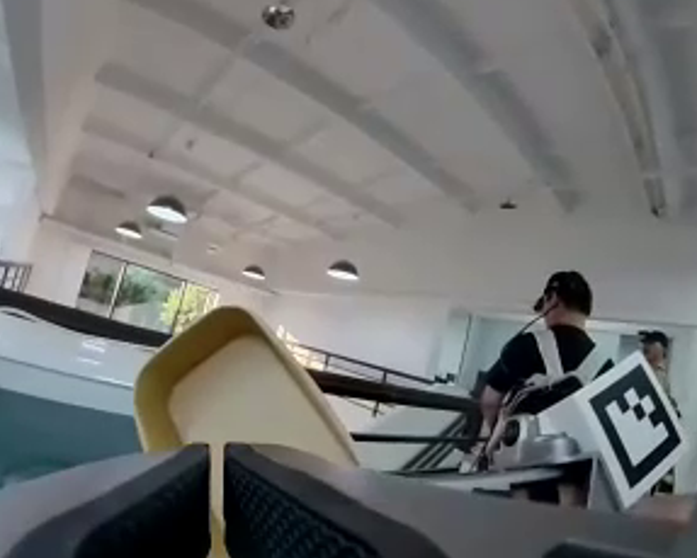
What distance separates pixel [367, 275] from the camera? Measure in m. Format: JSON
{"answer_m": 6.789}
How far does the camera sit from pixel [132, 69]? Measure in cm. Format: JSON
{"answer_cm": 361.0}
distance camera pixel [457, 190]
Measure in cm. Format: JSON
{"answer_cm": 560.8}
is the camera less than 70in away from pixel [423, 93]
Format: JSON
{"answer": false}
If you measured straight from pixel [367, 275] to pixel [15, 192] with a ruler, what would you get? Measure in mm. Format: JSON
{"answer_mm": 5909}
